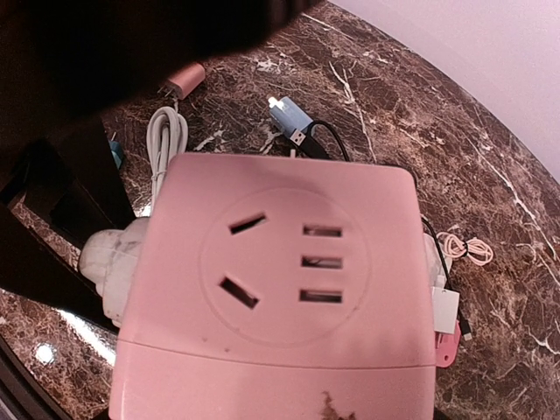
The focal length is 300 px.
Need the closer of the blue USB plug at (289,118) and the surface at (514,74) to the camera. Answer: blue USB plug at (289,118)
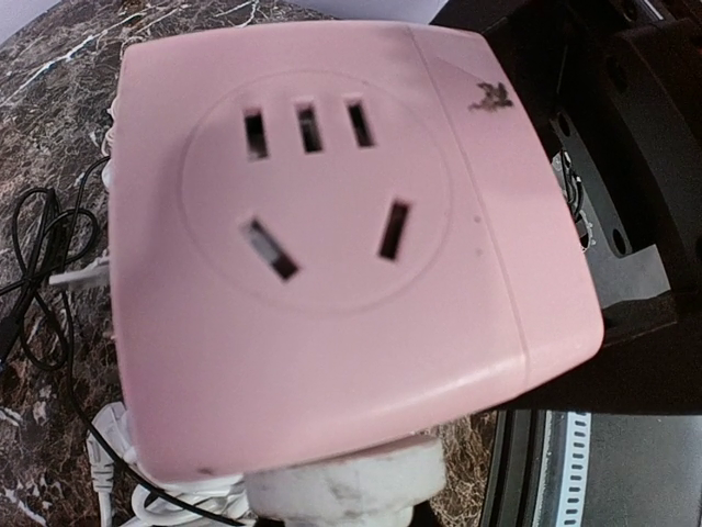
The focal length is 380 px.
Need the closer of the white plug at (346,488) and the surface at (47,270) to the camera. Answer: white plug at (346,488)
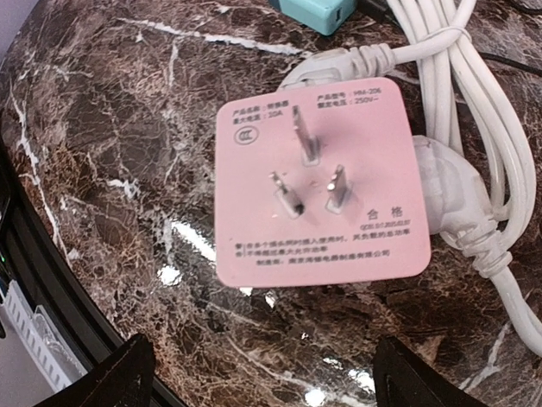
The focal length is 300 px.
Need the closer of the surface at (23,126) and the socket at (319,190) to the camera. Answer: socket at (319,190)
